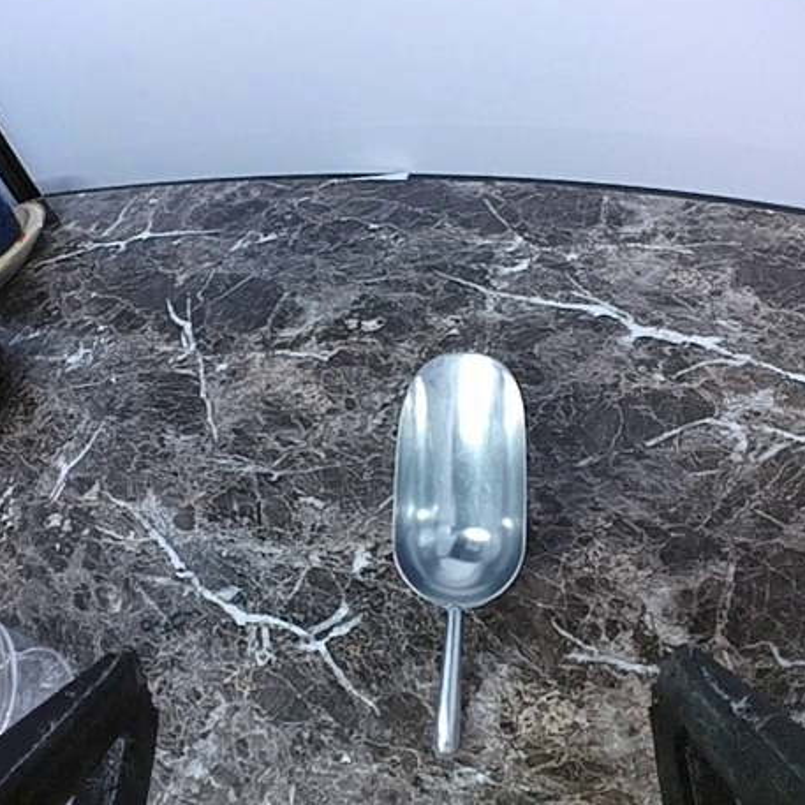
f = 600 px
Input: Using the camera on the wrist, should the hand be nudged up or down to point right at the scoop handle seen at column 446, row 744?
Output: Down
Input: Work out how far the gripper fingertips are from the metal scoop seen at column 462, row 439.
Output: About 173 mm
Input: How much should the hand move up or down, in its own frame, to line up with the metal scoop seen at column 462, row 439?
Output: 48 mm down
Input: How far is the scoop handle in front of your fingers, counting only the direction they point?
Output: About 72 mm
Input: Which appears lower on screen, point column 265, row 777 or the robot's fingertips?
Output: Point column 265, row 777
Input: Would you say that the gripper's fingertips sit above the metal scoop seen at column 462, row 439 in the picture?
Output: No
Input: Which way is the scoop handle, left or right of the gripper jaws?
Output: Right
